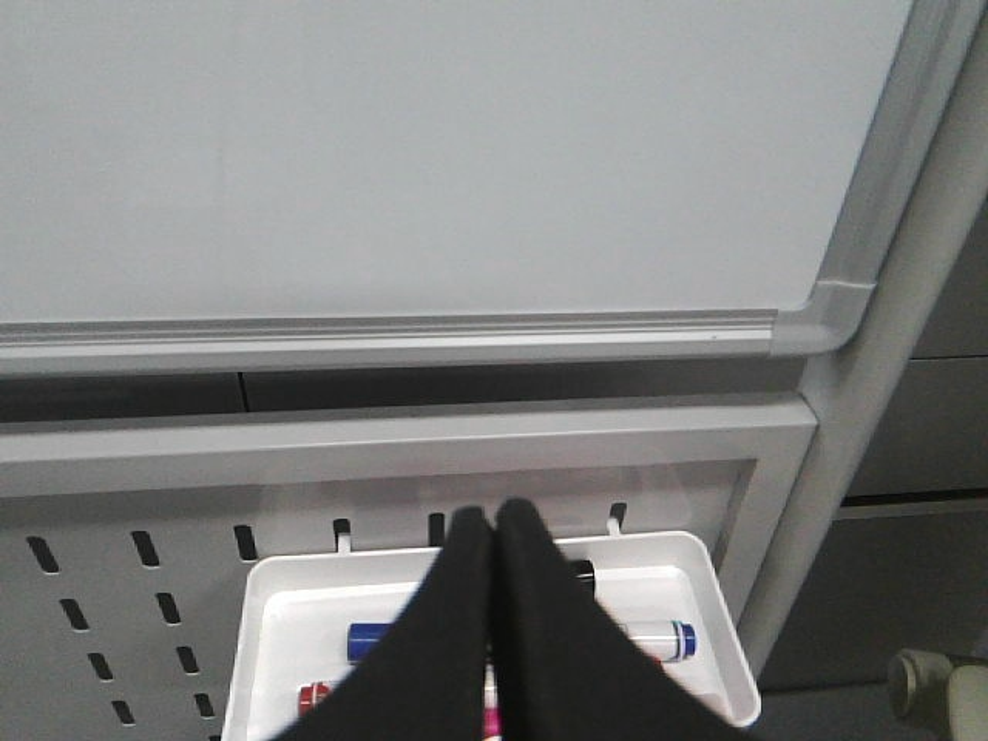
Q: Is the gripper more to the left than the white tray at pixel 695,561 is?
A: yes
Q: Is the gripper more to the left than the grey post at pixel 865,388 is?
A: yes
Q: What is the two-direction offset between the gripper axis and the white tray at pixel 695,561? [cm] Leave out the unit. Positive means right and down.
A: [10.1, 16.0]
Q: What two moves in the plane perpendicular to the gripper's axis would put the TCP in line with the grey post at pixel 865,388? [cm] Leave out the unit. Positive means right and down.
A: [15.3, 5.2]
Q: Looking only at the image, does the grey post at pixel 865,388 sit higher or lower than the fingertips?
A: higher
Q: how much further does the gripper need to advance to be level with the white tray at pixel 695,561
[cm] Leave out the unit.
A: 22.0
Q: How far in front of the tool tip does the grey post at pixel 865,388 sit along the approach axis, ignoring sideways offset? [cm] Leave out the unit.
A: 18.8
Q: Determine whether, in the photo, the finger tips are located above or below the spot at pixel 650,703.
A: above
